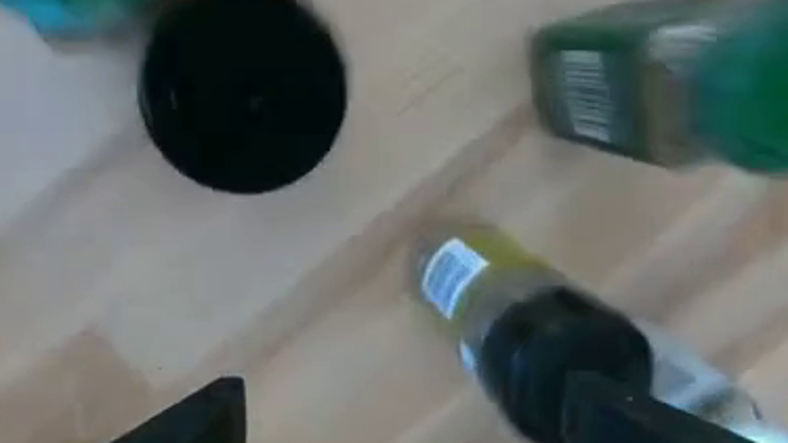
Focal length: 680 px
Question: If you tore the picture into two strips with a vertical tear separating the black cap near (242,87) from the spice jar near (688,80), which strip would the black cap near (242,87) be on, the left or right strip?
(A) right
(B) left
Answer: B

Question: What sign is the spice jar's horizontal offset from centre if leftward counts as positive, negative or positive?
(A) negative
(B) positive
Answer: A

